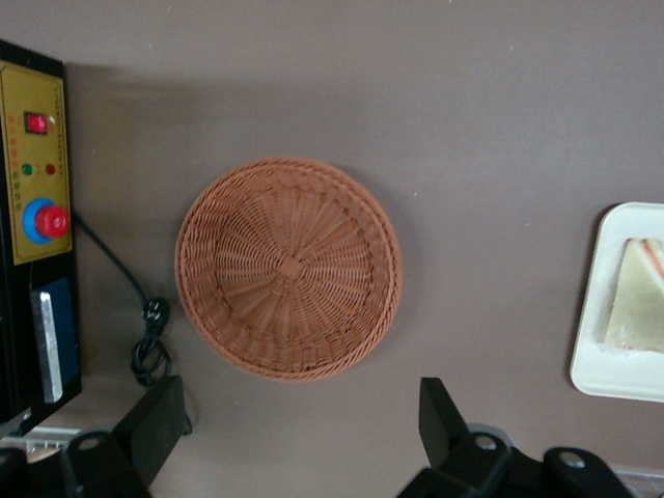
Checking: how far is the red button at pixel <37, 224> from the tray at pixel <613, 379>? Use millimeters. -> 780
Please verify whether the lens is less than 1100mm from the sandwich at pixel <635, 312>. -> Yes.
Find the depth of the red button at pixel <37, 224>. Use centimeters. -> 49.2
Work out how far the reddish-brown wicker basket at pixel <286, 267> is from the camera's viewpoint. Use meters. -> 0.548
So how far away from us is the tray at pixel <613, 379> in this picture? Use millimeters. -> 550
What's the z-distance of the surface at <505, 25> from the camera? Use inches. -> 18.8
